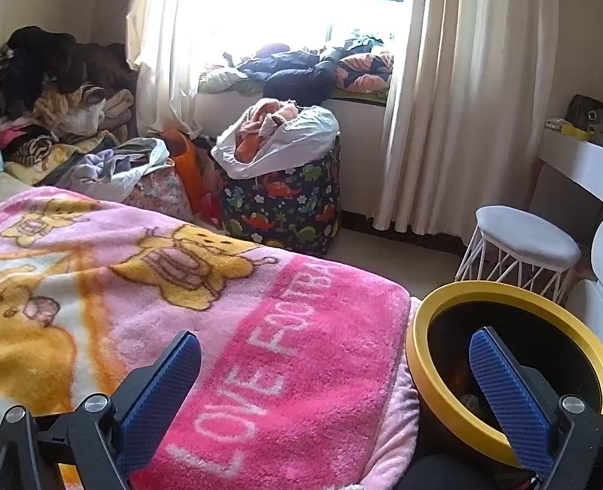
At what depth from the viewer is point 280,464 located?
0.197 metres

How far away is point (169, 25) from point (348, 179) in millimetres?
1255

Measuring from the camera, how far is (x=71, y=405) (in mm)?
205

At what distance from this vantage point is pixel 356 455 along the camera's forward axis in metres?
0.220

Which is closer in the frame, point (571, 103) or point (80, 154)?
point (571, 103)

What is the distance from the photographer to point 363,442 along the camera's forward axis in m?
0.232

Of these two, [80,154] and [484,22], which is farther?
[80,154]

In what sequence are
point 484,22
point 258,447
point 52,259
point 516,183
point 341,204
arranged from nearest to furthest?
point 258,447 < point 52,259 < point 484,22 < point 516,183 < point 341,204

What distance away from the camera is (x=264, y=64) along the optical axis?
5.013 feet

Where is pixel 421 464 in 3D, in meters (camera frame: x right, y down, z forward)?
(0.092, 0.177, 0.210)

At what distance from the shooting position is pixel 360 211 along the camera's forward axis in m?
1.574

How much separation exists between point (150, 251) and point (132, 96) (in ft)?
5.233

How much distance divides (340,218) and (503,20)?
3.793 feet

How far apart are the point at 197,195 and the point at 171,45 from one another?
0.822 m

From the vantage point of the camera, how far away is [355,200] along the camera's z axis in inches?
61.27

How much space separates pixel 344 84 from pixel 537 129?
0.888m

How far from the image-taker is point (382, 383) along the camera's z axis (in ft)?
0.937

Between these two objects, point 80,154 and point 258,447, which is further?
point 80,154

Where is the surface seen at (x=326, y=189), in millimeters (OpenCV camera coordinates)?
(99, -220, 1298)

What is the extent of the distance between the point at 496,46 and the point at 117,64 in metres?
1.910

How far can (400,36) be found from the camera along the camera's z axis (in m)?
1.091

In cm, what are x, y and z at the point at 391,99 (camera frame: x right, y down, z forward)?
(35.9, -59.9, 122.5)

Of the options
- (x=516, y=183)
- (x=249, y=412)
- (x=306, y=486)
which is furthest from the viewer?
(x=516, y=183)
